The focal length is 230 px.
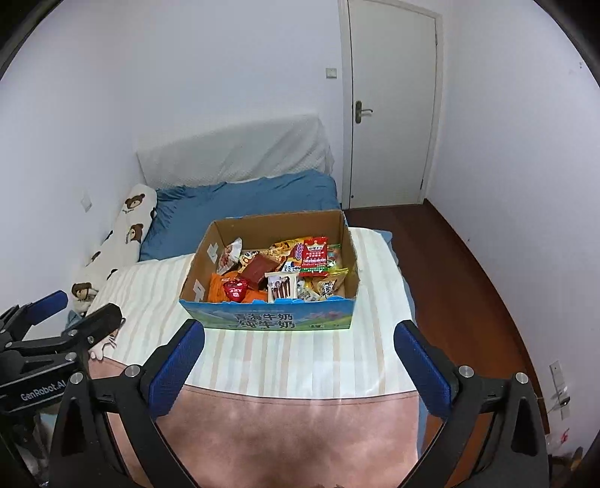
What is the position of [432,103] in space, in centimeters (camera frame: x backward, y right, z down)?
(-131.5, 99.9, -114.9)

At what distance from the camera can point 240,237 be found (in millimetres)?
549

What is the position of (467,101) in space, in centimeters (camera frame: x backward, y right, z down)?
(-101.8, 111.9, -102.5)

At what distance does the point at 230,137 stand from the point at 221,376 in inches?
58.42

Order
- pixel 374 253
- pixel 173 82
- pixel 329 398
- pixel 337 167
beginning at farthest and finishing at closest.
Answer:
pixel 337 167 → pixel 173 82 → pixel 374 253 → pixel 329 398

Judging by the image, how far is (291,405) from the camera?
0.322 metres

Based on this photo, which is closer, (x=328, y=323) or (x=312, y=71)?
(x=328, y=323)

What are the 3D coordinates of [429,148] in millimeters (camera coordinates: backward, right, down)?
(-1596, 1060, -875)

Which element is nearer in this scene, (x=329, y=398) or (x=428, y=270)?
(x=329, y=398)

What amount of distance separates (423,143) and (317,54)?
1086 mm

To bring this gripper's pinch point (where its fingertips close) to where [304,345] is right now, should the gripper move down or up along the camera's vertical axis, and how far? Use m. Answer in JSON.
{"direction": "down", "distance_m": 0.127}

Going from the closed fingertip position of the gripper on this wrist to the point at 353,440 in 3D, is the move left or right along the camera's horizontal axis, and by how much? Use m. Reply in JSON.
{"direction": "right", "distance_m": 0.081}

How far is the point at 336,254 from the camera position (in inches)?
19.70

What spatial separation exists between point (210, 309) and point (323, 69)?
60.22 inches

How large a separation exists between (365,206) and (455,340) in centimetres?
133.0

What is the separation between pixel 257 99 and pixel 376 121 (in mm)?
849

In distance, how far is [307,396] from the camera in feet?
1.083

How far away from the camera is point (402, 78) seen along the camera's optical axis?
3.882 feet

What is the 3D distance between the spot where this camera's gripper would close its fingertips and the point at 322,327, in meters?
0.295

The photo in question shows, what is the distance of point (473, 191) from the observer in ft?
4.203

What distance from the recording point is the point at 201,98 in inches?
46.85

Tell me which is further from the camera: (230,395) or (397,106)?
(397,106)

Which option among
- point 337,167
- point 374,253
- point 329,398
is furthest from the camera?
point 337,167

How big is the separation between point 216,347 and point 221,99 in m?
1.501

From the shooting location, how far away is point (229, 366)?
0.370 meters

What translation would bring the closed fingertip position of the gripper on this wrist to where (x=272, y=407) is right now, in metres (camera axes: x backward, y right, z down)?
(-0.189, -0.052, 0.216)

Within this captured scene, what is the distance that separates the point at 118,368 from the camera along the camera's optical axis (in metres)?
0.352
